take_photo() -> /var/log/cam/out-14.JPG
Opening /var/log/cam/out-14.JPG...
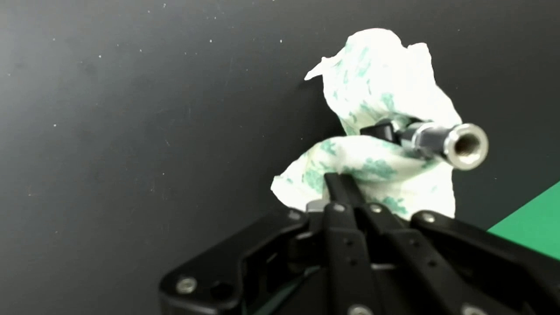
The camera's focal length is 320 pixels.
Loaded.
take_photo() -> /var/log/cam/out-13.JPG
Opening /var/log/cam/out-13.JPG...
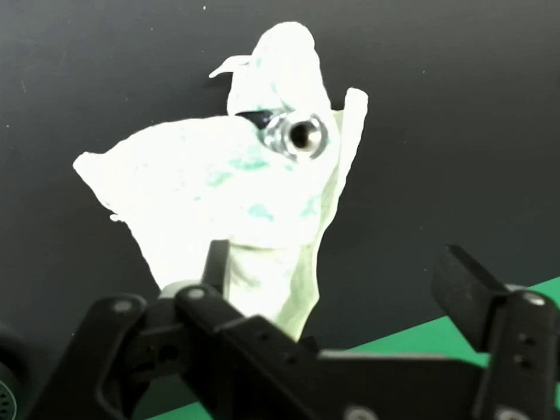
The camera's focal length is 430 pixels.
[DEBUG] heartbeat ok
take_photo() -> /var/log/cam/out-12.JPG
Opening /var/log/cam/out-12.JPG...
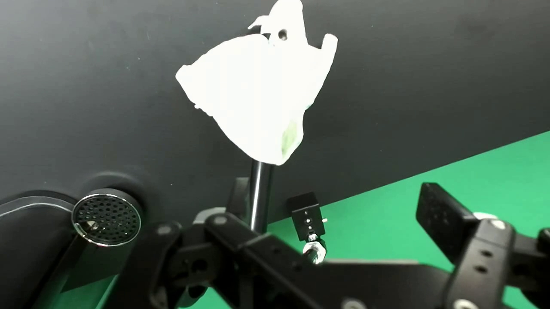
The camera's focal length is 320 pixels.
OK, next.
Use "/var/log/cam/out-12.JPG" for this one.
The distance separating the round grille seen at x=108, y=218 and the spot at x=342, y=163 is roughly 35 centimeters.
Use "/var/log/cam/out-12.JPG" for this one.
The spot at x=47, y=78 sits 38 centimeters from the camera.
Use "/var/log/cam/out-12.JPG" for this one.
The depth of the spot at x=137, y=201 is 47 centimeters.
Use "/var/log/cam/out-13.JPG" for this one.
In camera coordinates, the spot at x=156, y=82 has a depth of 29 centimeters.
